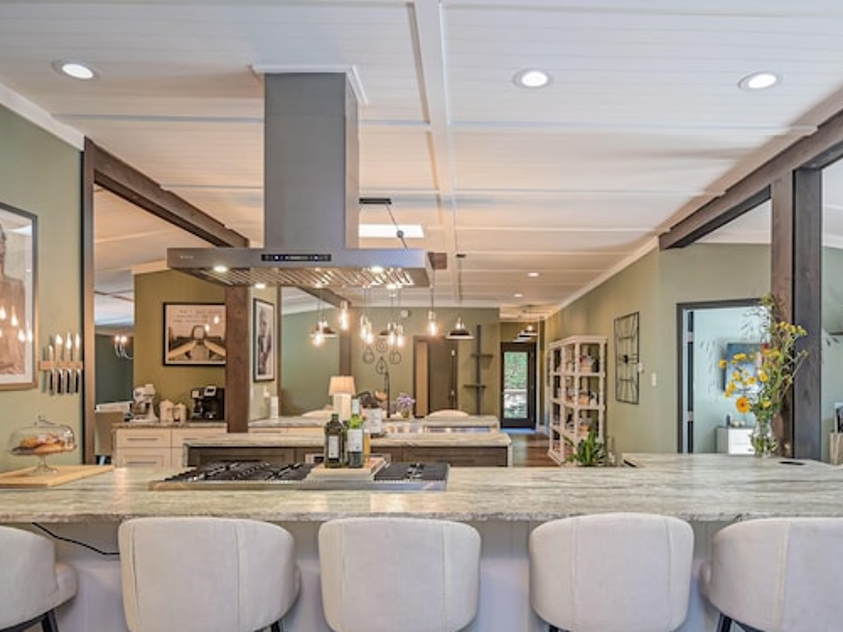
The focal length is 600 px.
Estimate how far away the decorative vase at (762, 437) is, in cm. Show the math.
Opposite edges: (764, 419), (764, 458)
True span ≈ 21.9 cm
Apparent span = 458 - 419 = 39 px
Depth = focal length × true span / apparent span = 600 × 21.9 / 39 = 336.9 cm
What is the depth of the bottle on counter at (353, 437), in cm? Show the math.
Opposite edges: (354, 398), (354, 468)
True span ≈ 30.2 cm
Apparent span = 468 - 398 = 70 px
Depth = focal length × true span / apparent span = 600 × 30.2 / 70 = 258.9 cm
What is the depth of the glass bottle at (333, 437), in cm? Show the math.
Opposite edges: (335, 413), (334, 468)
True span ≈ 23.9 cm
Apparent span = √((335 - 334)² + (468 - 413)²) = 55 px
Depth = focal length × true span / apparent span = 600 × 23.9 / 55 = 260.7 cm
